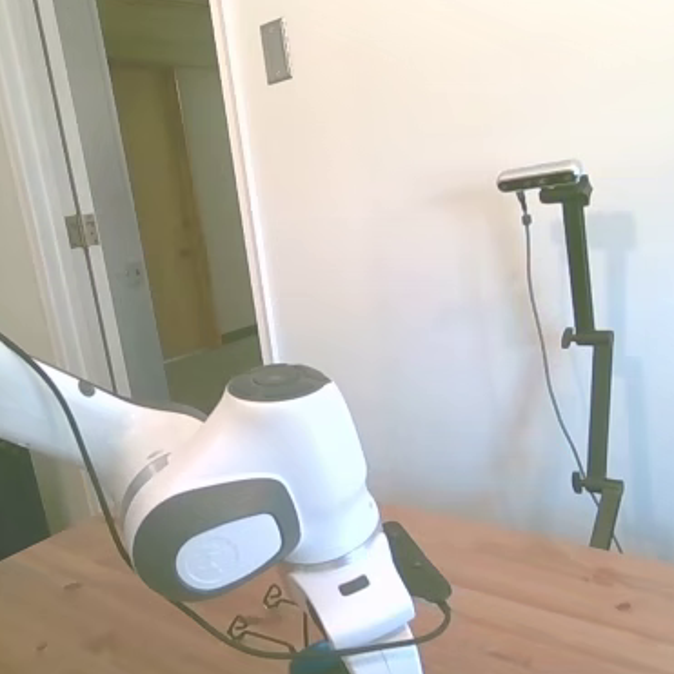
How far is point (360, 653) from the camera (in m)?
0.485
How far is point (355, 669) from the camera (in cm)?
48.2
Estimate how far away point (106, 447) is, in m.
0.542
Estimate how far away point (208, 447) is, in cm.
46.7
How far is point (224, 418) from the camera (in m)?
0.473
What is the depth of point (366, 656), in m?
0.483
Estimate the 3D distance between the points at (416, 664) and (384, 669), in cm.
2.4
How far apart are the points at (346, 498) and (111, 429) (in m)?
0.187
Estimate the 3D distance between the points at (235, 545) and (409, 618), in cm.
13.2
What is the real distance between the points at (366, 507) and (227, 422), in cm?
12.3
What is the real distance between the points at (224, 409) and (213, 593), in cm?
12.0
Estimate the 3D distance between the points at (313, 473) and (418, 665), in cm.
15.2
